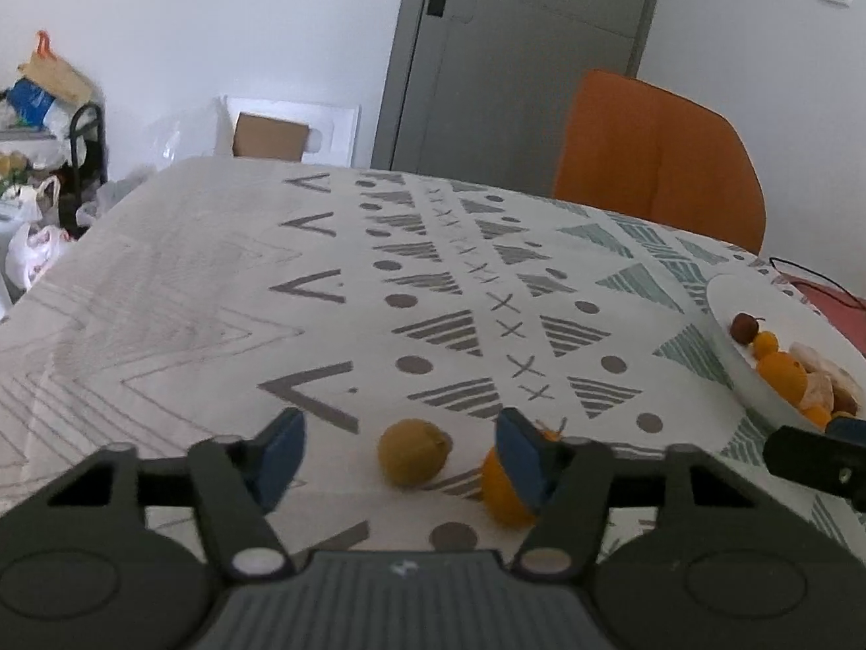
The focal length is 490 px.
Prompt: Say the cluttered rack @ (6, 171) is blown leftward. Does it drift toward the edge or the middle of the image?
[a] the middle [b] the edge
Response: [b] the edge

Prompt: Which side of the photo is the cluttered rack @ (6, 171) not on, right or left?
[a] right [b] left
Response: [a] right

